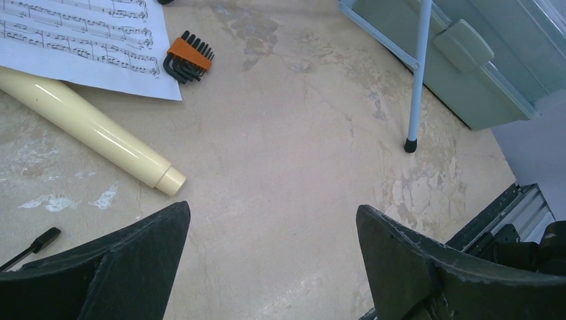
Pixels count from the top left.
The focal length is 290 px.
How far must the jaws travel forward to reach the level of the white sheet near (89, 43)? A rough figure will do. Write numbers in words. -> Twenty centimetres
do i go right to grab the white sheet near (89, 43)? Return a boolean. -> False
